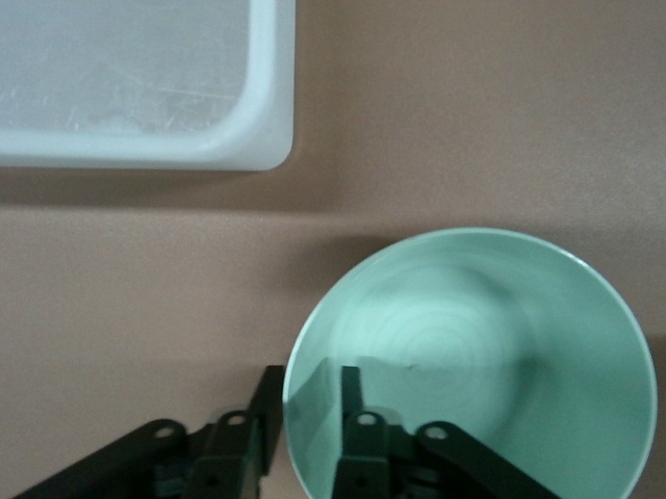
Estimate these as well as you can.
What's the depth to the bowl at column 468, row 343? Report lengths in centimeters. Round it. 17 centimeters.
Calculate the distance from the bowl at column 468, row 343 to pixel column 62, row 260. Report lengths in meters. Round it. 0.18 meters.
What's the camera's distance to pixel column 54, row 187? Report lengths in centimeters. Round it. 17 centimeters.
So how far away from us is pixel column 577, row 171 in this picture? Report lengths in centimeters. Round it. 16 centimeters.
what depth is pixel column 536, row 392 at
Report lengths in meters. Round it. 0.17 meters.
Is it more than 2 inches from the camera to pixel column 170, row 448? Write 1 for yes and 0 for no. 1
